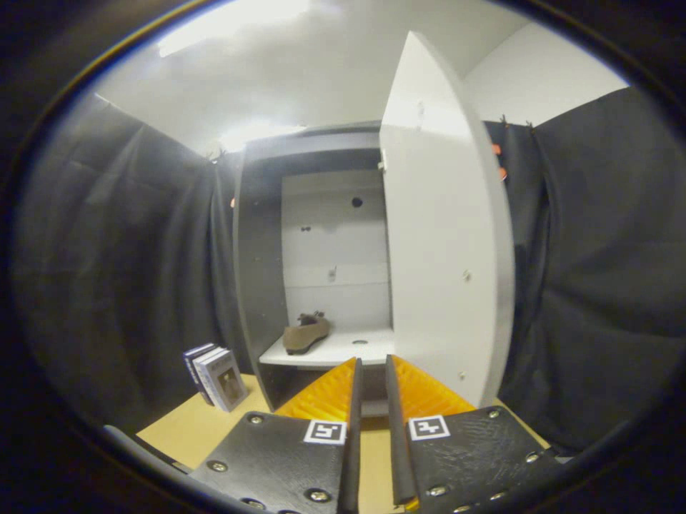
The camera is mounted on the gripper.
distance pixel (257, 350) and the cabinet at (259, 271) -> 22.7 cm.
Depth to the white back panel at (335, 246), please. -> 78.0 cm.
How far does the brown shoe at (306, 333) lie from the point of view of this shot? -> 54.0 cm.
Say which is more distant from the camera: the shelf at (344, 350) or pixel (179, 207). -> Pixel (179, 207).
Estimate the true distance between the shelf at (344, 350) and the brown shoe at (306, 333). -> 10.7 cm.
I want the one farther from the camera, pixel (228, 257) or the cabinet at (259, 271). -> Pixel (228, 257).
